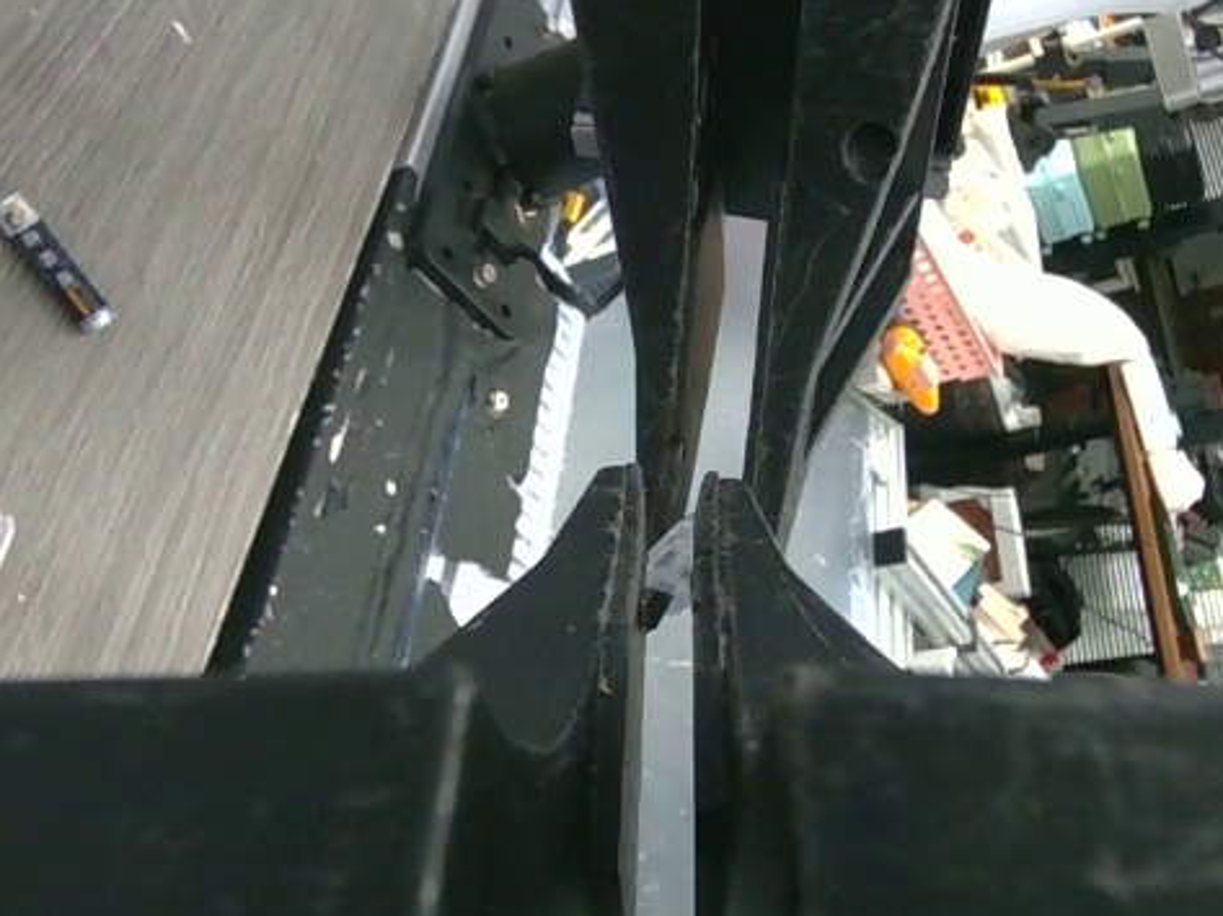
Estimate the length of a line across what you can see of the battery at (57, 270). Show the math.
Physical span ≈ 4.1 cm
Opposite edges: (1, 199), (102, 327)
Span in pixels = √((102 - 1)² + (327 - 199)²) = 163 px
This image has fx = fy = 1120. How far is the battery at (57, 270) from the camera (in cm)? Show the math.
Distance from the camera = focal length × physical span / span in pixels = 1120 × 4.1 / 163 = 28.2 cm
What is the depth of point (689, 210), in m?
0.18
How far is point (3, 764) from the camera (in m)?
0.03
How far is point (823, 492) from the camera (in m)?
0.80
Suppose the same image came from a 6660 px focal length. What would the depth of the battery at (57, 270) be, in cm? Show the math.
Distance from the camera = focal length × physical span / span in pixels = 6660 × 4.1 / 163 = 167.5 cm
